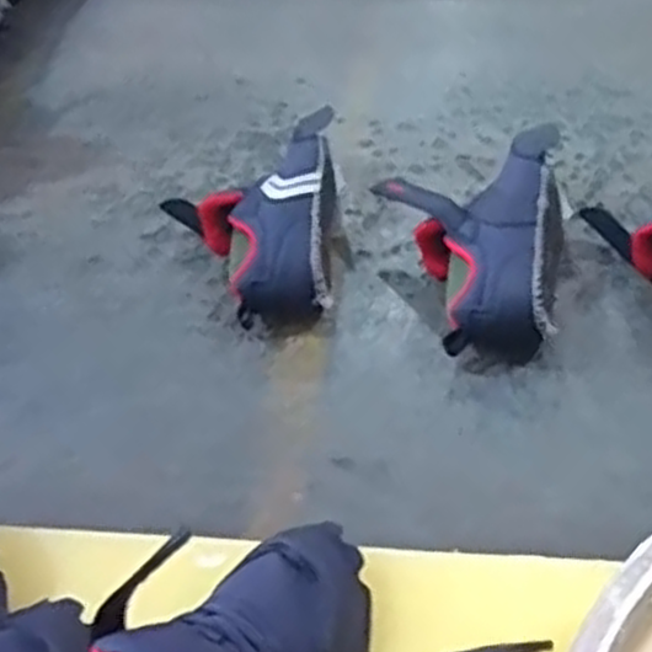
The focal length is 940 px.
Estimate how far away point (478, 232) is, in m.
0.65
